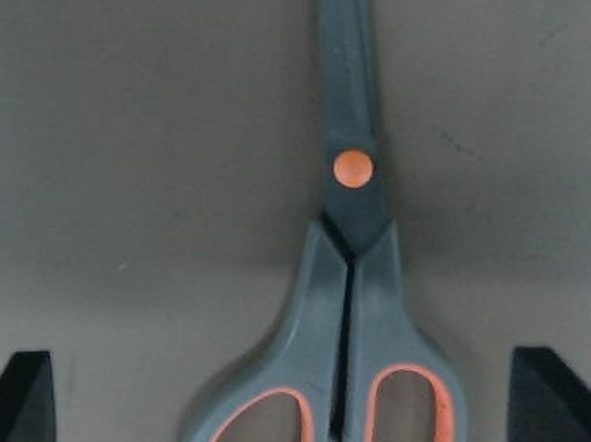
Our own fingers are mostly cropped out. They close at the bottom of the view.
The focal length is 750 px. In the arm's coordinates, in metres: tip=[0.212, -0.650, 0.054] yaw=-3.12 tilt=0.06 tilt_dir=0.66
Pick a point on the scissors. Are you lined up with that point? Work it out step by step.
Scissors: at (345, 339)
Going straight down, the gripper lands at: (272, 347)
Error right in the image ≈ 0.021 m
Error up in the image ≈ 0.001 m
Image right, in the arm's axes = (cos(yaw), sin(yaw)) = (cos(-3.12), sin(-3.12)) = (-1.000, -0.022)
Image up, in the arm's axes = (-sin(yaw), cos(yaw)) = (0.022, -1.000)
Move = error right * image right + error up * image up = 0.021 * (-1.000, -0.022) + 0.001 * (0.022, -1.000) = (-0.021, -0.001) m
New position = tip + move = (0.212, -0.650) + (-0.021, -0.001) = (0.191, -0.651) m
Distance to move = sqrt((-0.021)^2 + (-0.001)^2) = 0.021 m
Lined up (within 0.02 m)? 0.021 >= 0.02, so no
